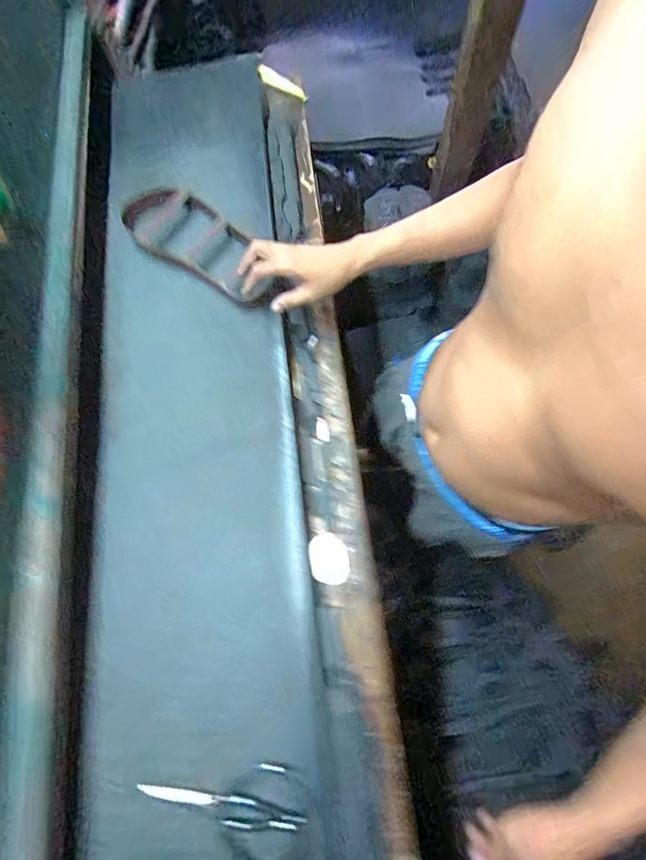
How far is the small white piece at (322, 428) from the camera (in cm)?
62.1
